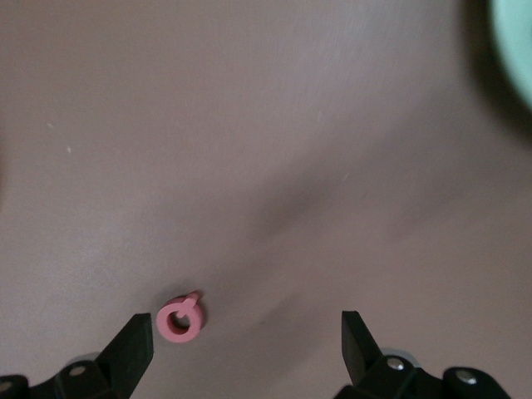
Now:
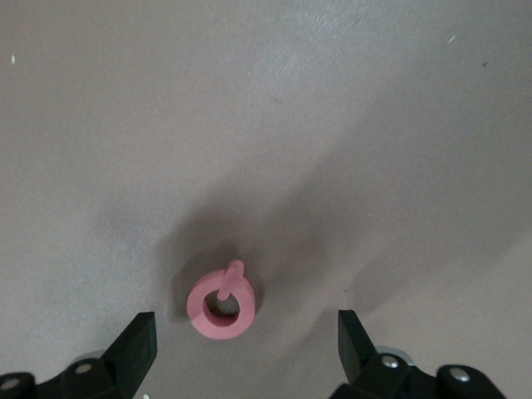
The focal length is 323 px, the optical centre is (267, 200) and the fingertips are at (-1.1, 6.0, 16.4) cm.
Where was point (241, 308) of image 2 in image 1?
[191, 324]
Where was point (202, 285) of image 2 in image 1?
[167, 306]
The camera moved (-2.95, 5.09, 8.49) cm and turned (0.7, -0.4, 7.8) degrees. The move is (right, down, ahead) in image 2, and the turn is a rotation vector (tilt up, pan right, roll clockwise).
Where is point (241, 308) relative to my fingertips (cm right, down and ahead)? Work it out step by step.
In image 1: (191, 324)
Lens distortion: small
Corrected for the turn = (191, 324) rotated by (-0.7, 0.4, -7.8) degrees = (211, 337)
Shift in x = 211 − 241 = -30 px
Pixels from centre = 211 − 267 = -56 px
Depth = (focal length × move right − pixels from centre × move ahead) / shift = (323 × (-2.95) − (-56) × 8.49) / (-30) = (-952.85 − (-475.44)) / (-30) = -477.41 / (-30) = 15.9 cm
Right of the camera = (x − centre x) × depth / focal length = (241 − 267) × 15.9 / 323 = -1.3 cm
Down from the camera = (y − centre y) × depth / focal length = (308 − 200) × 15.9 / 323 = 5.3 cm
Offset = (right, down, depth) − fingertips = (-1.3, 5.3, 15.9) − (-1.1, 6.0, 16.4) = (-0.2, -0.7, -0.5) cm
Between the fingers? yes
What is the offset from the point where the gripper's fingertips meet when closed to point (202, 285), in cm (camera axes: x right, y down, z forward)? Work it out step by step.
In image 1: (167, 306)
Lens distortion: small
Corrected for the turn = (167, 306) rotated by (-0.7, 0.4, -7.8) degrees = (185, 323)
Shift in y = 323 − 285 = 38 px
Pixels from centre = 323 − 200 = 123 px
Depth = (focal length × move down − pixels from centre × move ahead) / shift = (323 × 5.09 − 123 × 8.49) / 38 = (1644.07 − 1044.27) / 38 = 599.8 / 38 = 15.8 cm
Right of the camera = (x − centre x) × depth / focal length = (202 − 267) × 15.8 / 323 = -3.2 cm
Down from the camera = (y − centre y) × depth / focal length = (285 − 200) × 15.8 / 323 = 4.2 cm
Offset = (right, down, depth) − fingertips = (-3.2, 4.2, 15.8) − (-1.1, 6.0, 16.4) = (-2.1, -1.8, -0.6) cm
Between the fingers? no
